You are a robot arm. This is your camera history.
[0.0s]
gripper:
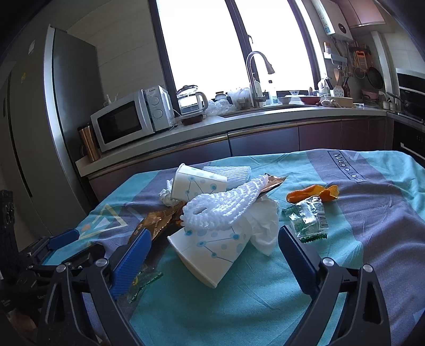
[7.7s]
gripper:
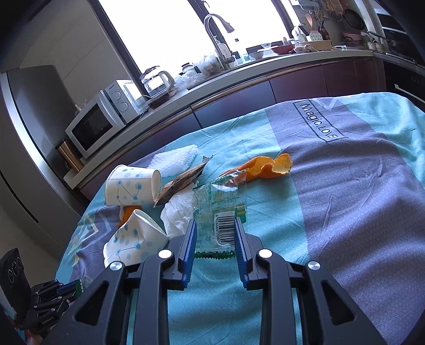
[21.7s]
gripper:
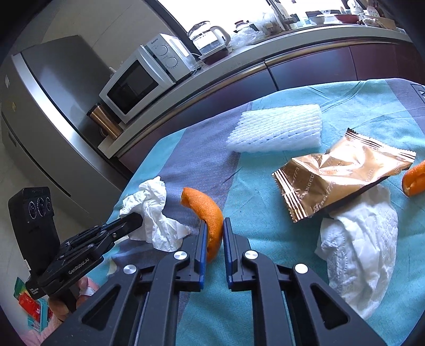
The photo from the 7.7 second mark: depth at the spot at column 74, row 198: 25.4 inches
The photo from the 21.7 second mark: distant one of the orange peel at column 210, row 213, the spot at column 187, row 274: the orange peel at column 210, row 213
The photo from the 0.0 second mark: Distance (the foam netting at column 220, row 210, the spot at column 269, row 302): 4.2 inches
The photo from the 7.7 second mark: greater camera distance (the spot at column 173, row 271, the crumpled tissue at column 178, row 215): the crumpled tissue at column 178, row 215
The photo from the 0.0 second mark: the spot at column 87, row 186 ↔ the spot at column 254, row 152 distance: 33.7 inches
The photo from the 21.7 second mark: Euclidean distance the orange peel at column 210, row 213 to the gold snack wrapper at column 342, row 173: 4.0 inches
